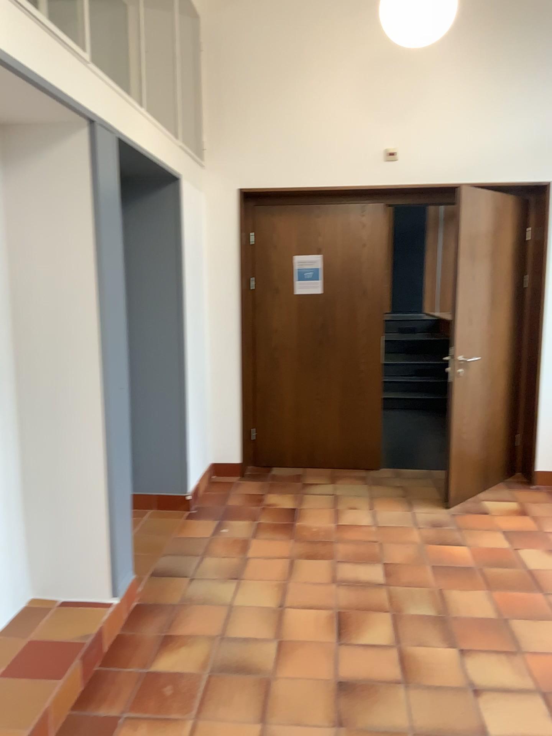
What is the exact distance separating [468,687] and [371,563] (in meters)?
1.03

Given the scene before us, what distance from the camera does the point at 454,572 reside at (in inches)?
126

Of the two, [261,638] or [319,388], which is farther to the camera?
[319,388]

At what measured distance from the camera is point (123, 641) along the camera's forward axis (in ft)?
8.44

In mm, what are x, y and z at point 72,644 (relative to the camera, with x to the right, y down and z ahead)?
(-793, 1110, 2389)

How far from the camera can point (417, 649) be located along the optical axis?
8.26 feet

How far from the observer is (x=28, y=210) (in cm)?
252

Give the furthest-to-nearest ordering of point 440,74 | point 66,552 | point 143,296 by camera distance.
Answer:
point 440,74, point 143,296, point 66,552

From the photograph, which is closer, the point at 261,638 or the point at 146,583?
the point at 261,638

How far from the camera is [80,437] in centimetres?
264

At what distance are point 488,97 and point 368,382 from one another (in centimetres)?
222

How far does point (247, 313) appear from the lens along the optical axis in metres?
4.85

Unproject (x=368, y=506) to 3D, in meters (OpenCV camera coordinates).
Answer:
(0.63, 0.99, 4.14)

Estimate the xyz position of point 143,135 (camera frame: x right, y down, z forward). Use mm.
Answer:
(-640, -1098, 2986)

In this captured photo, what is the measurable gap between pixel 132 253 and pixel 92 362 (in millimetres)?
1499

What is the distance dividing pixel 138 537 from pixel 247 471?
4.65 feet

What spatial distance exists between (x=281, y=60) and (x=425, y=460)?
127 inches

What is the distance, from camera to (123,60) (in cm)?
431

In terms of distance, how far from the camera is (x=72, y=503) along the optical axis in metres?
2.69

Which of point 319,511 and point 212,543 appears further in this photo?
point 319,511

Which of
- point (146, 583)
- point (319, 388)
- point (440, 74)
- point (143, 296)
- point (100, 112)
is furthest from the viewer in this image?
point (319, 388)

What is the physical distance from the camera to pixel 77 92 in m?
2.26

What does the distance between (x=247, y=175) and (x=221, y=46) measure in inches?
36.4
